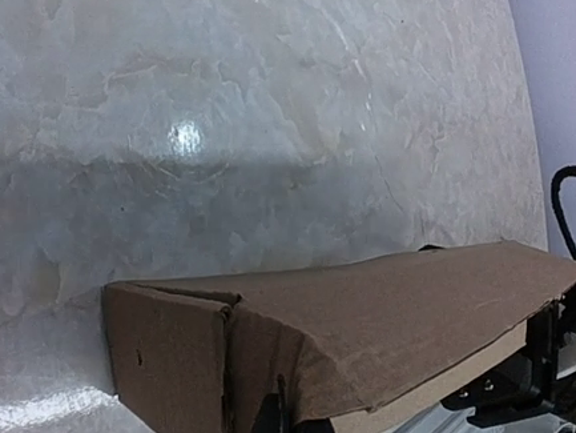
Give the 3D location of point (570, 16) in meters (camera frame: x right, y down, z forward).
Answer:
(0.495, -0.337, 0.665)

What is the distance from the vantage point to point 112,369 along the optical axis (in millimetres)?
182

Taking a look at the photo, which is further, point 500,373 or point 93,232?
point 500,373

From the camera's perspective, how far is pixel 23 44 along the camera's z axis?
16.0cm

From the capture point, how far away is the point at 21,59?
160 millimetres

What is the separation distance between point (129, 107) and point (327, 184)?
13.6 centimetres

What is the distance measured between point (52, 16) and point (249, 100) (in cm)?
11.3

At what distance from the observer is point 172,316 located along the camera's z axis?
132 millimetres

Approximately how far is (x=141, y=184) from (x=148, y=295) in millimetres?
68

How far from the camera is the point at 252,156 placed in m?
0.246

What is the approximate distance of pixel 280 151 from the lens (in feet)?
0.857

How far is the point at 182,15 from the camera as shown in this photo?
0.217 metres

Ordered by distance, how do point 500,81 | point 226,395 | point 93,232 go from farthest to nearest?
point 500,81, point 93,232, point 226,395

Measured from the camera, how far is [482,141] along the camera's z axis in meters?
0.486

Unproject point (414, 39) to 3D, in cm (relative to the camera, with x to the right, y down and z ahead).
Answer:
(11.5, -15.8, 39.3)

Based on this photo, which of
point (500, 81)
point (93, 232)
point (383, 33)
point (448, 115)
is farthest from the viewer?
point (500, 81)

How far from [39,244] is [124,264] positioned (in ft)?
0.126

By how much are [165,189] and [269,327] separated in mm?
123

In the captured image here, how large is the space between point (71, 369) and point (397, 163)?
0.876 feet

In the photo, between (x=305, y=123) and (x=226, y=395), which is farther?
(x=305, y=123)

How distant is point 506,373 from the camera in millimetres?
230

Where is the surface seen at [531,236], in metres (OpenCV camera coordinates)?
(0.343, 0.033, 0.605)

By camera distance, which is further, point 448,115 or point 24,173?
point 448,115
